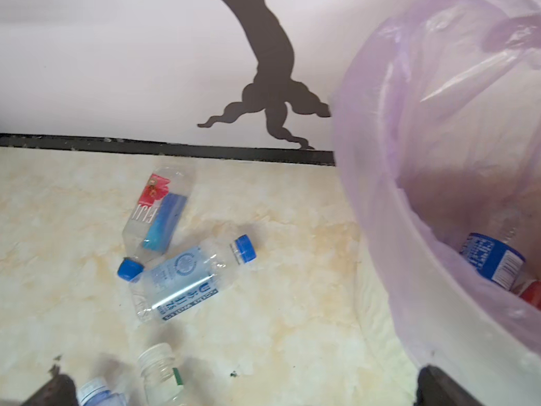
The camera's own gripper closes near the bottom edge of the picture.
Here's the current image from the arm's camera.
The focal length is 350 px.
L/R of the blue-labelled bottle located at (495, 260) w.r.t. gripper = right
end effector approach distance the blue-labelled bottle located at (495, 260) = 0.227 m
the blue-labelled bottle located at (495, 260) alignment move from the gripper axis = right 0.262 m; down 0.137 m
